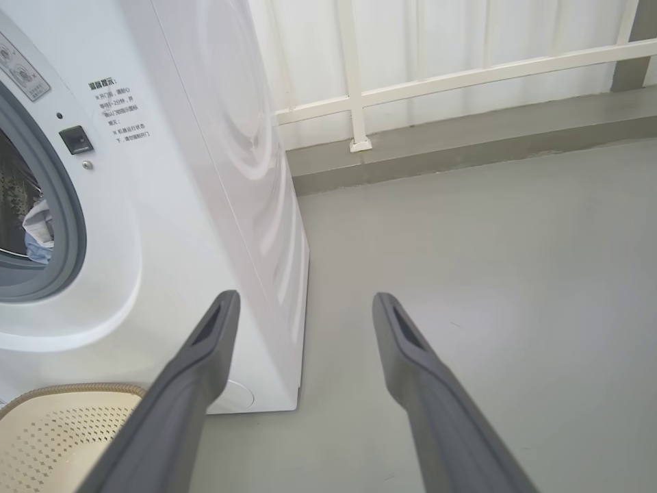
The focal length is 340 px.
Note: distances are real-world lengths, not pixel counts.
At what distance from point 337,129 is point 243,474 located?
91.1 centimetres

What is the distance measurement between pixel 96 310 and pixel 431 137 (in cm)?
96.2

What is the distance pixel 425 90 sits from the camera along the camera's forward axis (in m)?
0.94

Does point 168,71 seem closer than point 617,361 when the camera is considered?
Yes

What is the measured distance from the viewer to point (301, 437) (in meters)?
0.46

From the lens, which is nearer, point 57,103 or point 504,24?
point 57,103

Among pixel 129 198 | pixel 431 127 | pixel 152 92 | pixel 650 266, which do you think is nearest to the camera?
pixel 152 92

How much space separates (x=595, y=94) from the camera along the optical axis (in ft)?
3.46

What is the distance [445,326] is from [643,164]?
718 mm

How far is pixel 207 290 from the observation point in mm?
334

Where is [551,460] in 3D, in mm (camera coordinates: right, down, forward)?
(255, 245, 395)

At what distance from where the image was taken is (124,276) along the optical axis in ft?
1.11

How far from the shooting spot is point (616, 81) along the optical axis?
102.5 centimetres

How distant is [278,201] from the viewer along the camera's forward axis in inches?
21.09

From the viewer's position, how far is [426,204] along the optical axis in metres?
0.90

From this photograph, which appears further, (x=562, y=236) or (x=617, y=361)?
(x=562, y=236)

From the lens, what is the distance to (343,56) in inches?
35.98

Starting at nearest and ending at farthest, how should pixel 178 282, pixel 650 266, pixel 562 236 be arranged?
1. pixel 178 282
2. pixel 650 266
3. pixel 562 236

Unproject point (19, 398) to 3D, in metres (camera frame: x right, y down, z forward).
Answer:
(-0.459, 0.227, 0.439)

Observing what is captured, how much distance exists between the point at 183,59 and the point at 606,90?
4.194 ft

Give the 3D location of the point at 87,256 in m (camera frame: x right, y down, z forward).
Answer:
(-0.259, 0.011, 0.331)

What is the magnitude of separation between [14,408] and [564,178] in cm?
121.1

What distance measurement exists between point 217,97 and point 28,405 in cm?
53.0
